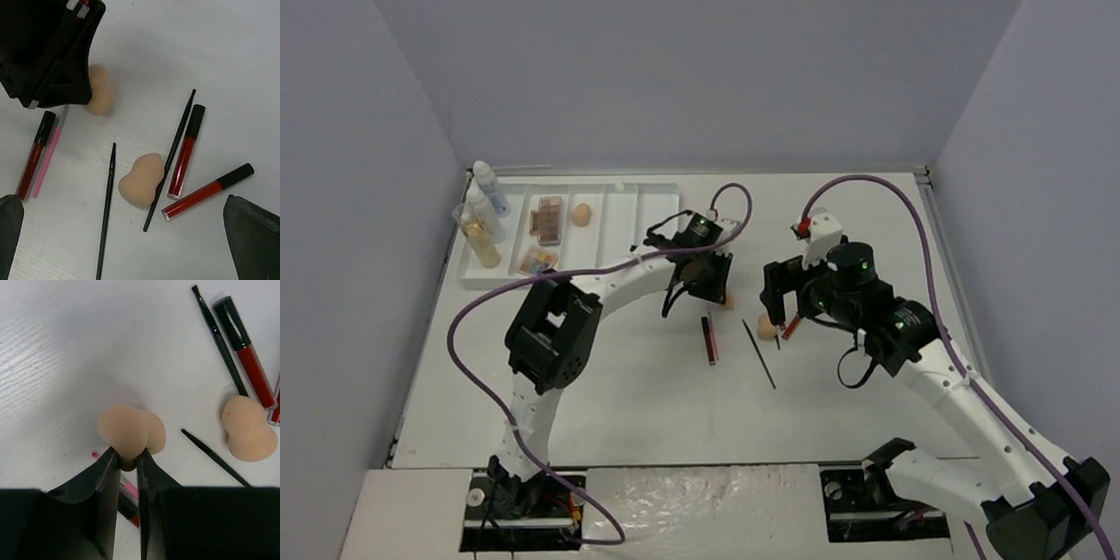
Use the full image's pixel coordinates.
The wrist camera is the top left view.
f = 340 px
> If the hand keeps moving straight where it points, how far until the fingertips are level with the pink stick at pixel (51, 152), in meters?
0.162
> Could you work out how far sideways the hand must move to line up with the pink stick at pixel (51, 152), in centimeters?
left 7.7
